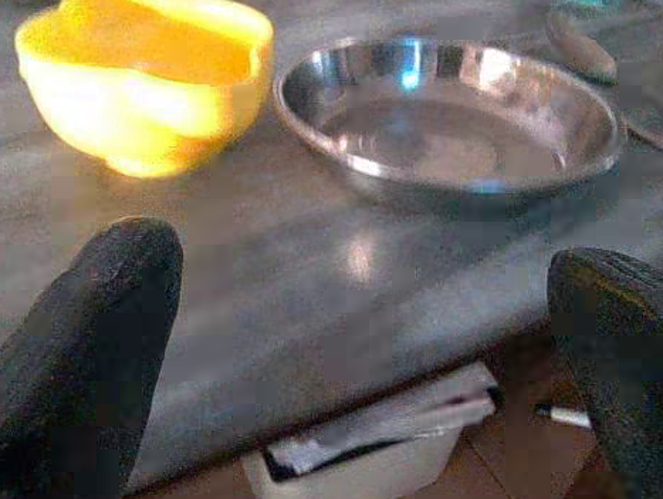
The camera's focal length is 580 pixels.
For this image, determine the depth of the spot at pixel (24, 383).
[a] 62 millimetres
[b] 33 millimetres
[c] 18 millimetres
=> [a]
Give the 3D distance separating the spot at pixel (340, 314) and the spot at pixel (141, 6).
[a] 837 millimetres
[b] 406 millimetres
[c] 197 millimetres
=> [c]
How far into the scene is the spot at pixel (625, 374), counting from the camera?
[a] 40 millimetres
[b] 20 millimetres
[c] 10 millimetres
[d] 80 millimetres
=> [d]
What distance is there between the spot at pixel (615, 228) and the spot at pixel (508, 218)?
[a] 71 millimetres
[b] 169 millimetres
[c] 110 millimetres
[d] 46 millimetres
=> [d]
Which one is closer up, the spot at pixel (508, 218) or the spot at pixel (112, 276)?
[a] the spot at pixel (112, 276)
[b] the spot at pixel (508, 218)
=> [a]
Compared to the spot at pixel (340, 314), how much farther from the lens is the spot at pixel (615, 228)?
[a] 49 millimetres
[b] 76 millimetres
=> [a]
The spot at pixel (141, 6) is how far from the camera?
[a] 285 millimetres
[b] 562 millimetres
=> [a]
